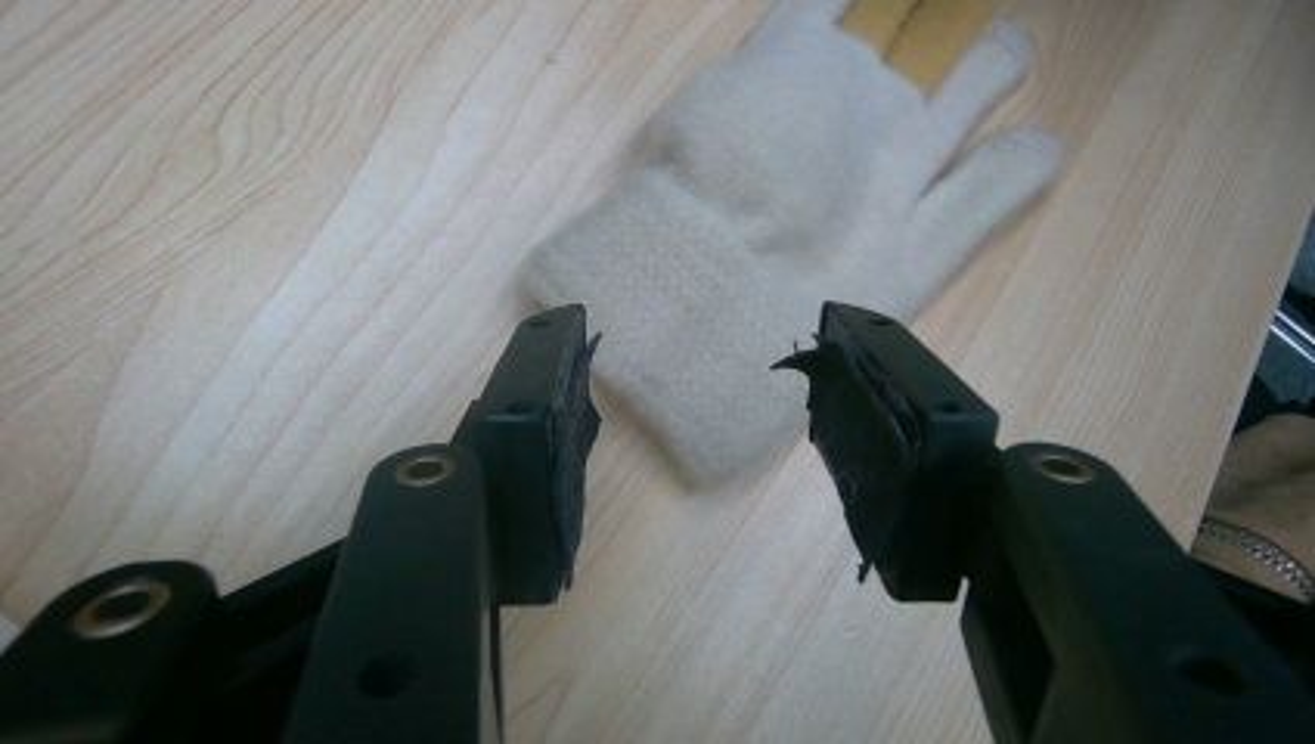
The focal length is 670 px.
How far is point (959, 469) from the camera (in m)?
0.076
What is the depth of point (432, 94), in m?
0.191
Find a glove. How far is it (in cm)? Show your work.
Pixel: (783, 209)
Edge pixels: (684, 90), (914, 312)
Size in the image = √((914 - 684)² + (312 - 90)²) = 320 px
Real size ≈ 8.7 cm
Depth = focal length × real size / size in the image = 670 × 8.7 / 320 = 18.2 cm
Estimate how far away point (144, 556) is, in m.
0.142
